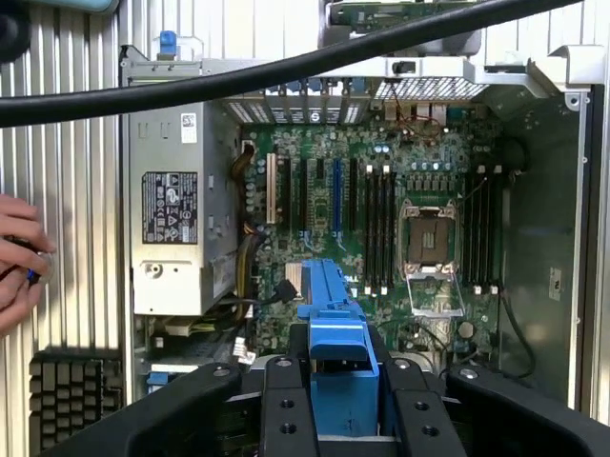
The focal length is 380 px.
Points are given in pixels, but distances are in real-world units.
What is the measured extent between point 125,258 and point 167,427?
282mm

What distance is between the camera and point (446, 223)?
47.1 centimetres

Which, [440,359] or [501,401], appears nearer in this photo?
[501,401]

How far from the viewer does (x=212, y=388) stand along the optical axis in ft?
0.31

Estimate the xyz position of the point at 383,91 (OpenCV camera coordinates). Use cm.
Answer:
(7.8, -13.9, 36.8)

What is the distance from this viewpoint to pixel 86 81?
1.618ft

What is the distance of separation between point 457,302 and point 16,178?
613mm

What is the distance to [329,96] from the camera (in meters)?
0.36

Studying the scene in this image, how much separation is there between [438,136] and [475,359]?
11.33 inches

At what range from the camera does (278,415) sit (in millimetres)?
81

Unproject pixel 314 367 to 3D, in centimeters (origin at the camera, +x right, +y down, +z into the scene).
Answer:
(0.3, 4.2, 11.7)

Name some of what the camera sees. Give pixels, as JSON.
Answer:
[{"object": "thick black cable", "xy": [238, 80]}]

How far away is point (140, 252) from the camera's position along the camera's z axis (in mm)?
335

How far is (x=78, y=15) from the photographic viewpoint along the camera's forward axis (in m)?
0.49

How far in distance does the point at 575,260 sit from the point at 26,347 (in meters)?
0.67

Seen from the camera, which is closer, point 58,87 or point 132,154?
point 132,154

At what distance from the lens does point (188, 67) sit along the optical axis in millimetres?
323

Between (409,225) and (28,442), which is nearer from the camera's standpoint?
(409,225)
